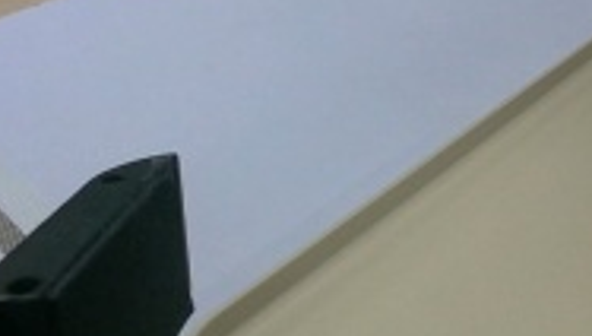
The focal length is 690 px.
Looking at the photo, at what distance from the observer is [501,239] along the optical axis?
29.0 centimetres

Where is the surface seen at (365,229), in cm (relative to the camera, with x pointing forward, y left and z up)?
(29.5, -3.1, -2.6)

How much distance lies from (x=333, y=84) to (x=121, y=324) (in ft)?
1.07

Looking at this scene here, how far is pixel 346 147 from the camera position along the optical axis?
0.35m

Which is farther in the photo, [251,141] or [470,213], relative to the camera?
[251,141]

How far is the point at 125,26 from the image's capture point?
0.45 m

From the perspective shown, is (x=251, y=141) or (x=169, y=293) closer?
(x=169, y=293)

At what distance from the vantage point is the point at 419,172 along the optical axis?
312 millimetres

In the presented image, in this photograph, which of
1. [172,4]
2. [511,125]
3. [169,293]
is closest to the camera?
[169,293]

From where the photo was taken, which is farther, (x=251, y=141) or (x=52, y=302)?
(x=251, y=141)

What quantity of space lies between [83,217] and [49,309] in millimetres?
16

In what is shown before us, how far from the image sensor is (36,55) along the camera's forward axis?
0.43 meters

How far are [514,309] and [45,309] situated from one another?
0.23 metres

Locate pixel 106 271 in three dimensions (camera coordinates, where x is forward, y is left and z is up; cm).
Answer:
(7.6, 2.0, -1.1)

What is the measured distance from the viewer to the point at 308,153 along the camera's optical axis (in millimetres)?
347

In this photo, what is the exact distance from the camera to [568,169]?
0.32 m

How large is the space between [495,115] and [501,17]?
0.467ft

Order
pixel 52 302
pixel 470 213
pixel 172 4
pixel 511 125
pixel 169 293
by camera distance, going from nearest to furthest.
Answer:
pixel 52 302, pixel 169 293, pixel 470 213, pixel 511 125, pixel 172 4

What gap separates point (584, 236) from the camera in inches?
11.36

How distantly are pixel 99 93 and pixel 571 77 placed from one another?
0.27m

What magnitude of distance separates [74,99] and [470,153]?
0.22 metres

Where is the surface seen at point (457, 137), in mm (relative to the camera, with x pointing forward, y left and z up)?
(327, -79, 15)

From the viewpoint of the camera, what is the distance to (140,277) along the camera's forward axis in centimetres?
8.3
